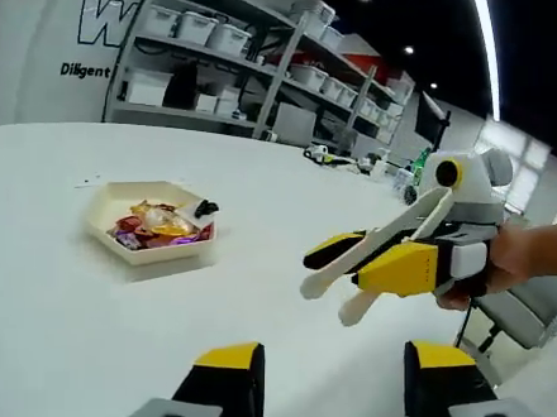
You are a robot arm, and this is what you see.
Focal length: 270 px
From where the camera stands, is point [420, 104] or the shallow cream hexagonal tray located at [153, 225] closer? shallow cream hexagonal tray located at [153, 225]
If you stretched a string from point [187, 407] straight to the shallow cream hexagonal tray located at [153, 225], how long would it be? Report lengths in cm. 27.4
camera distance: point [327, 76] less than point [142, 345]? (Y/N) N
